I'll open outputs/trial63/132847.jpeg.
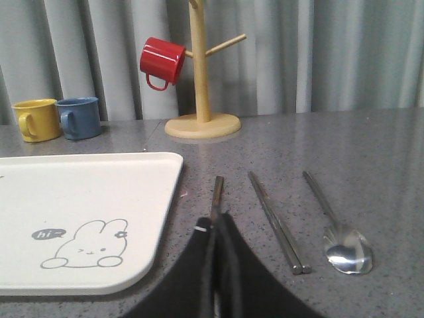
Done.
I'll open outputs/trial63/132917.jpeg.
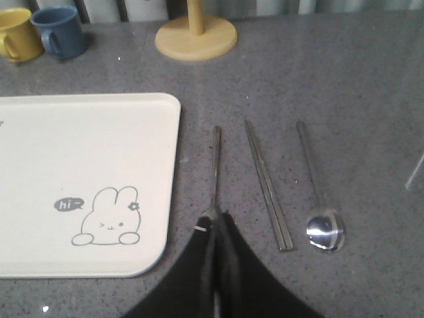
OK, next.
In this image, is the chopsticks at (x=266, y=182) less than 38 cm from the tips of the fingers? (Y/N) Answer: Y
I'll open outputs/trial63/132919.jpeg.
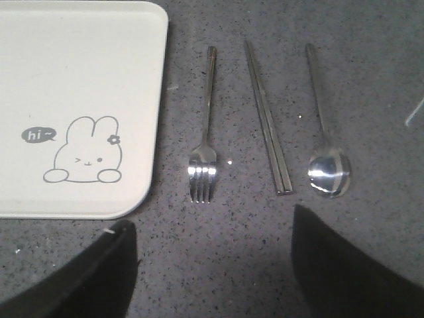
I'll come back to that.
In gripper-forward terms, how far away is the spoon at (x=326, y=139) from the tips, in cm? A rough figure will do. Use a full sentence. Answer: To be level with the spoon at (x=326, y=139), the gripper must still advance 20 cm.
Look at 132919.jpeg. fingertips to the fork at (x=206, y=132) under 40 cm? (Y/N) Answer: Y
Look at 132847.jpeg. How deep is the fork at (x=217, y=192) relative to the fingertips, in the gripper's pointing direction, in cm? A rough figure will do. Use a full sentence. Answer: In the gripper's forward direction, the gap from the tips to the fork at (x=217, y=192) measures 24 cm.
